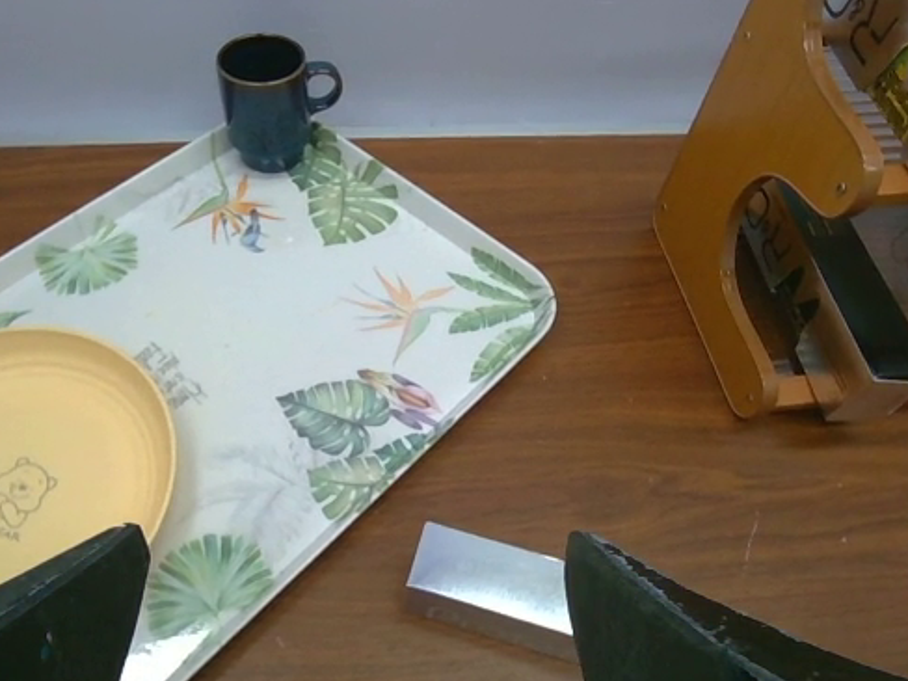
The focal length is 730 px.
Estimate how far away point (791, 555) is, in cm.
42.6
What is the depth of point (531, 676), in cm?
38.6
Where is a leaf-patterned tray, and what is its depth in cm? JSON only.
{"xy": [317, 317], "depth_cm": 49.0}
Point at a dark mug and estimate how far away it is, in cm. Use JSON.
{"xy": [263, 67], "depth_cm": 53.0}
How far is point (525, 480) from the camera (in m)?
0.443
